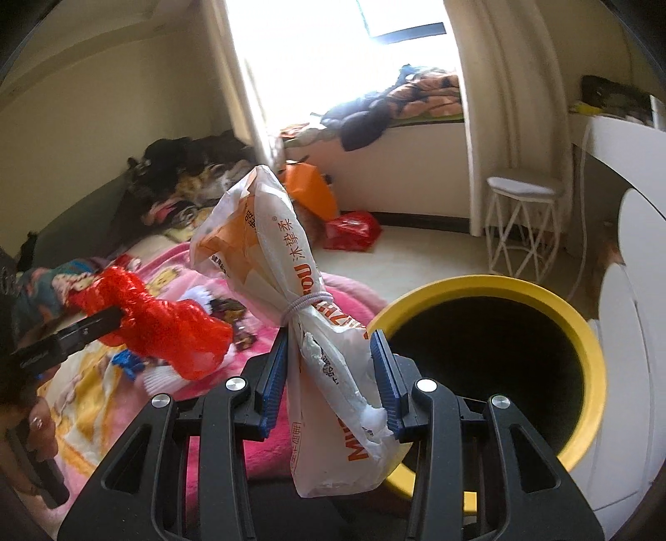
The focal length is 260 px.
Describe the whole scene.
A black gripper holds a knotted white plastic bag with orange print in a cluttered bedroom, beside a round container with a yellow rim. On the left, another gripper holds a red plastic bag over a bed with a pink blanket and piled clothes. Behind them are a bright window with curtains, more clothes on the sill, and a white stool.

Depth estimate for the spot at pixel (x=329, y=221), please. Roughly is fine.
Depth: 1.64 m.

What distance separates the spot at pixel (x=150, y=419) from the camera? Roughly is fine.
About 0.05 m.

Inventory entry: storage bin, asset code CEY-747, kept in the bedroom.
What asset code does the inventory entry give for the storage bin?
CEY-747

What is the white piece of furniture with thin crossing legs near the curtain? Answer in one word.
Stool

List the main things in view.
Plastic bags, round bin, blanket, clothes, stool, curtains, grippers

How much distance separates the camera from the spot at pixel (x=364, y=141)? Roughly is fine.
About 1.36 m from the camera.

